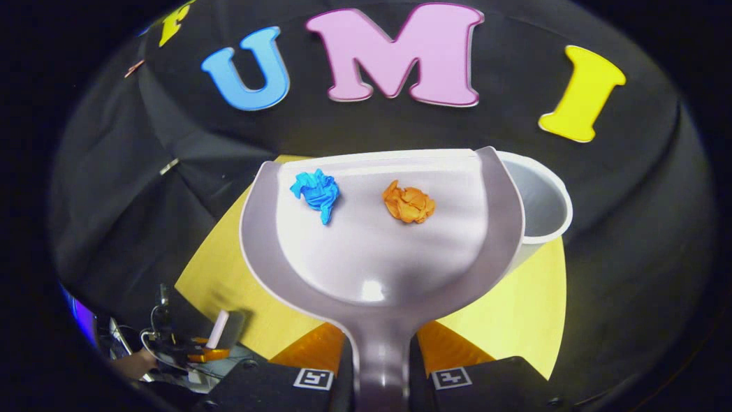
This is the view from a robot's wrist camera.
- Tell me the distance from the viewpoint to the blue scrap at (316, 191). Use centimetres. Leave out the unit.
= 18.0
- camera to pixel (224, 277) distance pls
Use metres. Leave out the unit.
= 0.388
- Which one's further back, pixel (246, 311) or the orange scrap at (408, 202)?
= pixel (246, 311)
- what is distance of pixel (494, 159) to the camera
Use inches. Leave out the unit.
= 5.8
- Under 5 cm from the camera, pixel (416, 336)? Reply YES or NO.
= NO
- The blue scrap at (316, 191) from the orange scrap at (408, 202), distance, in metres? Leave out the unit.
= 0.075
